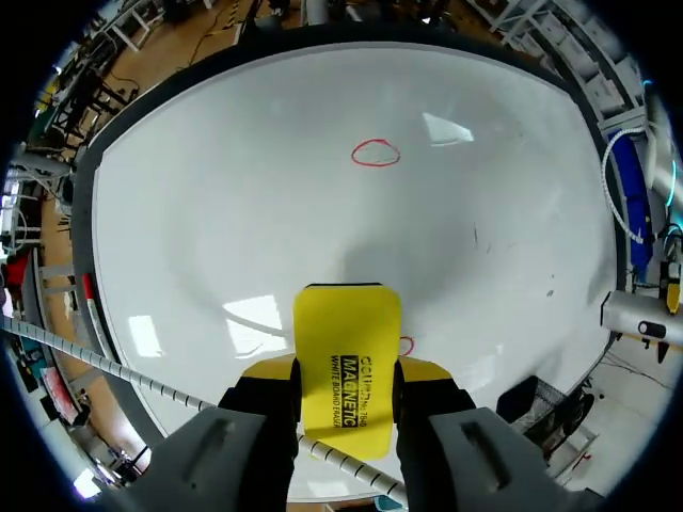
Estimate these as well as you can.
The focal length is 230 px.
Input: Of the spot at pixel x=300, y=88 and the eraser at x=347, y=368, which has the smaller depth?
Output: The eraser at x=347, y=368 is nearer.
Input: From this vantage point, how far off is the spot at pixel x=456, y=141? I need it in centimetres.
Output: About 17.2 cm from the camera.
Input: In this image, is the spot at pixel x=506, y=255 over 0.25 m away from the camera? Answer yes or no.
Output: No.
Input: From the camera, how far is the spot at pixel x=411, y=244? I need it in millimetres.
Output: About 175 mm.
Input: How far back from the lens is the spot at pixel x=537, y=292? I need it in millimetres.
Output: About 185 mm.
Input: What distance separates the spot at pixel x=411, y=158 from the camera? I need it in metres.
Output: Roughly 0.172 m.
